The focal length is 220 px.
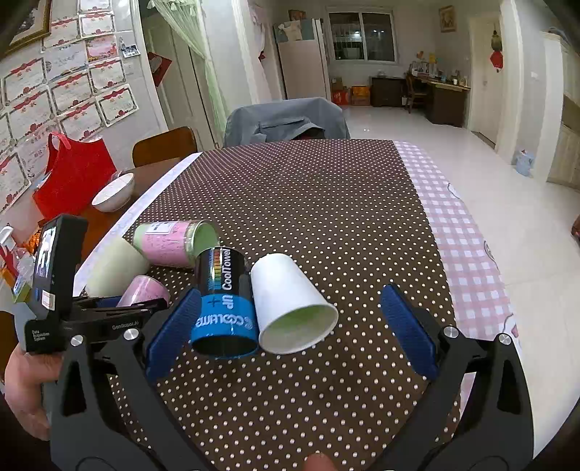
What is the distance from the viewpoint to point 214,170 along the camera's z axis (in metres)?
0.550

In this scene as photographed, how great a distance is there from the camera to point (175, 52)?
1522mm

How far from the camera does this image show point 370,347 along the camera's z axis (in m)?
0.186

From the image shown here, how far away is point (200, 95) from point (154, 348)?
96.57 inches

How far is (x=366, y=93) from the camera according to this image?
12.266 feet

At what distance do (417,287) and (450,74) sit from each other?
4.549m

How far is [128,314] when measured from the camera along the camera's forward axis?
0.441 ft

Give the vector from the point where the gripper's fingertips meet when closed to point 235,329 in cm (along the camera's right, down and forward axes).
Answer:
(-4.7, 5.1, 3.8)

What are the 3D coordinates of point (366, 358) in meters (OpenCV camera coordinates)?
(0.072, 0.129, 0.178)

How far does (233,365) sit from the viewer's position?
191 mm

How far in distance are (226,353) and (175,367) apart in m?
0.072

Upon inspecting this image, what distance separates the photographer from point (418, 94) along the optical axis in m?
2.915

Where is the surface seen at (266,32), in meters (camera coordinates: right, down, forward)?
(-0.334, -2.641, 2.229)

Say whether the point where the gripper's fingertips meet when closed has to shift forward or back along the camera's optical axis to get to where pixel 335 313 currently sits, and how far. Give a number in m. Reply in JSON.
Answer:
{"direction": "forward", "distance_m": 0.055}

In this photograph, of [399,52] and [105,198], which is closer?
[105,198]

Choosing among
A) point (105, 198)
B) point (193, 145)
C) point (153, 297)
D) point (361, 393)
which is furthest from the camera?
point (193, 145)

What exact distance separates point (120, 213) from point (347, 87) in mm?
4628

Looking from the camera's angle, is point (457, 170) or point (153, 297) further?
point (457, 170)

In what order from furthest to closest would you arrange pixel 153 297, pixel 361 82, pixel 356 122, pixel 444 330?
pixel 361 82
pixel 356 122
pixel 153 297
pixel 444 330

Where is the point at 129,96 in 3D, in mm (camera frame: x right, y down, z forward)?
(-997, -785, 938)

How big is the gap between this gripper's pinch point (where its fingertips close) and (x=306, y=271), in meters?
0.146

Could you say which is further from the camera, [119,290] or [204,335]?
[119,290]

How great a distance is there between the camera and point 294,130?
0.800m

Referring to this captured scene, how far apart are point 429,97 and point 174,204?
394.0cm

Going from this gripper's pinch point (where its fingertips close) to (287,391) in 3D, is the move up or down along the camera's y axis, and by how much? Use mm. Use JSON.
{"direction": "down", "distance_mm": 118}

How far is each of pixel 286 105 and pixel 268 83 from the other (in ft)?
6.922

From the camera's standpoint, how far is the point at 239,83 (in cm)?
188.0
